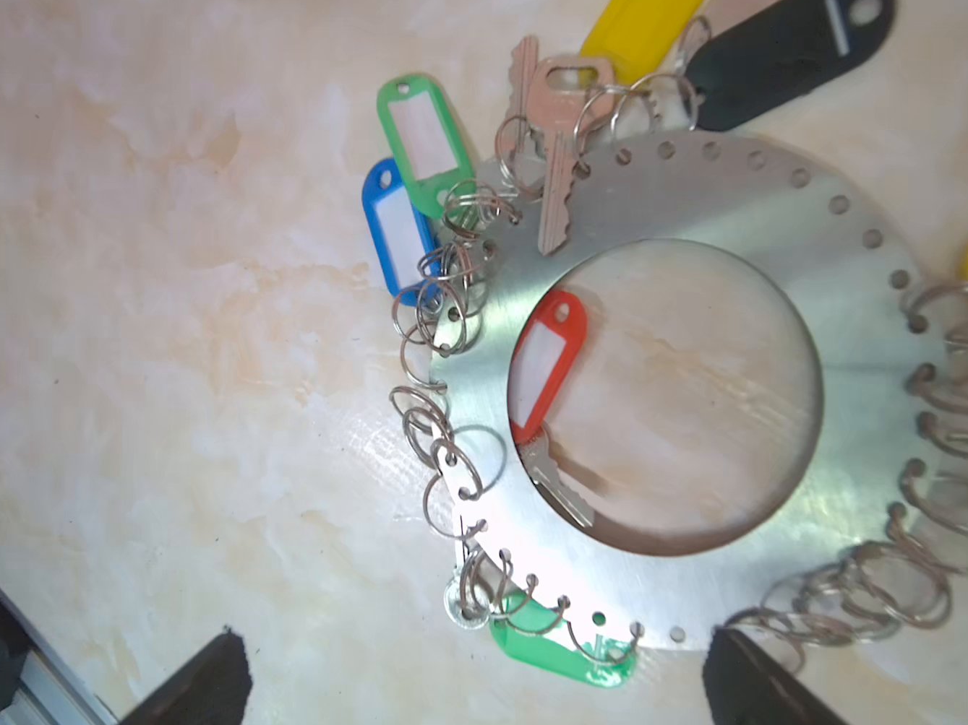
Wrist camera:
Query: If x runs from the photo's left edge rightward, is the red-tagged key @ column 557, row 327's x minus the blue tag @ column 403, row 237's x positive?
Result: yes
Query: If a push sent the red-tagged key @ column 557, row 327 sliding away from the blue tag @ column 403, row 237, which direction would it head from the camera's viewpoint, left or right?
Result: right
